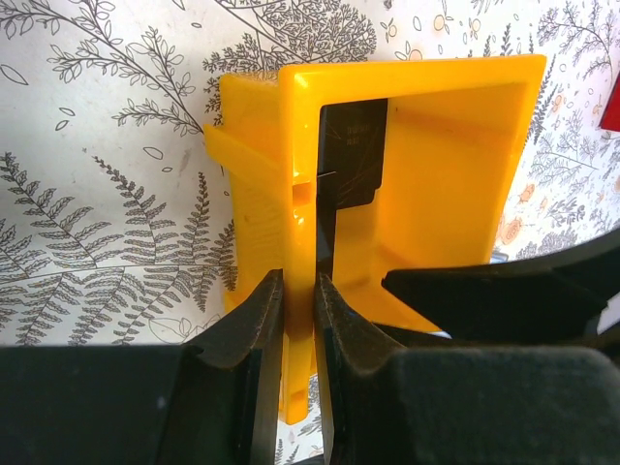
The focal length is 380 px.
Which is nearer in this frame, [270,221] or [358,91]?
[358,91]

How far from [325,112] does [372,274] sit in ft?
0.396

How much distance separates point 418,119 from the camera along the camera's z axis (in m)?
0.199

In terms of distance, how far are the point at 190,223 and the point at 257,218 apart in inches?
1.72

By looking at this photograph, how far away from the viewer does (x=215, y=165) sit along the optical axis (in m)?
0.177

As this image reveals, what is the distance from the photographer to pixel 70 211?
15.2 cm

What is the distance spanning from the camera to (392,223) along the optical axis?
0.240m

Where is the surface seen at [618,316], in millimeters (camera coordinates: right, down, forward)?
(125, 32, 149)

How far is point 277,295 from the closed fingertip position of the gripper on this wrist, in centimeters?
3.5

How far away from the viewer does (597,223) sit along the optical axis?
0.496 m

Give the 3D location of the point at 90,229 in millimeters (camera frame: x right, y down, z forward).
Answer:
(-90, -3, 159)

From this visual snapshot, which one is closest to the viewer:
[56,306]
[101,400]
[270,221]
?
[101,400]

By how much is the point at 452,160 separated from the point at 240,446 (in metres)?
0.172

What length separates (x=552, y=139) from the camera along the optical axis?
0.339 m

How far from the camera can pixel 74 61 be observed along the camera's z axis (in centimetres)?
13.3

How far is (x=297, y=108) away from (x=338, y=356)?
63 millimetres

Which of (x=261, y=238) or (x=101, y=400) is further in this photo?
(x=261, y=238)

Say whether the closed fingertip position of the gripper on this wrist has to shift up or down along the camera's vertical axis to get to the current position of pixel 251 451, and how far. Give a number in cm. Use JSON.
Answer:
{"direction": "down", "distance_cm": 2.1}

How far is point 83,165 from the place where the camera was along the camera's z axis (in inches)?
5.82

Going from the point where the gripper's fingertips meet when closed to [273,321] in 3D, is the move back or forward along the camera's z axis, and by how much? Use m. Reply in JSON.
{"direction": "back", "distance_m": 0.054}

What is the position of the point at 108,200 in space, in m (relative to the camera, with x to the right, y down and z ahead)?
(-0.081, -0.015, 0.158)

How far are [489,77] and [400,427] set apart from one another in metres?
0.138

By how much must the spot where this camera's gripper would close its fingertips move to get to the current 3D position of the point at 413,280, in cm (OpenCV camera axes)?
(6.0, 0.5, 5.1)

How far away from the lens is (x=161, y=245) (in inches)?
7.06

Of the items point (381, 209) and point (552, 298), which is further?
point (381, 209)

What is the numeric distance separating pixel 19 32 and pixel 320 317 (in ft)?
0.434

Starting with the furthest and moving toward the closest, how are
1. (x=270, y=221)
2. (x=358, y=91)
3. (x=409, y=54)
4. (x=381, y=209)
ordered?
(x=381, y=209) > (x=409, y=54) > (x=270, y=221) > (x=358, y=91)
